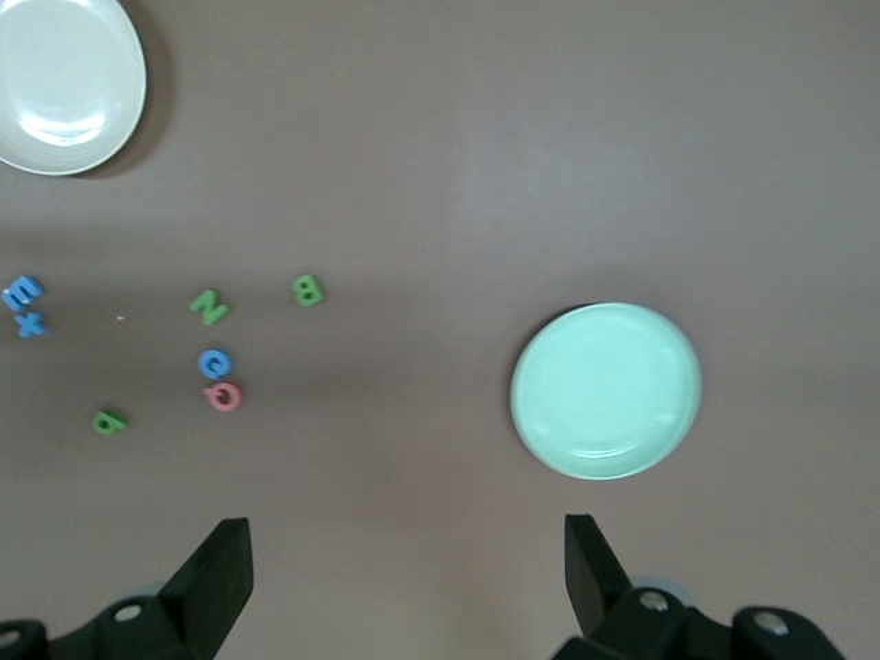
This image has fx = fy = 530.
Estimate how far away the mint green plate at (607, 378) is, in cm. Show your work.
Actual size ≈ 20.2 cm
Edges: (512, 391), (699, 391)
Size in pixels = 699 - 512 = 187 px
Distance = focal length · actual size / size in pixels = 530 · 20.2 / 187 = 57.3 cm
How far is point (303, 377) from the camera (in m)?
0.593
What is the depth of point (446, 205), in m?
0.560
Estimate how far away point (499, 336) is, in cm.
58.5
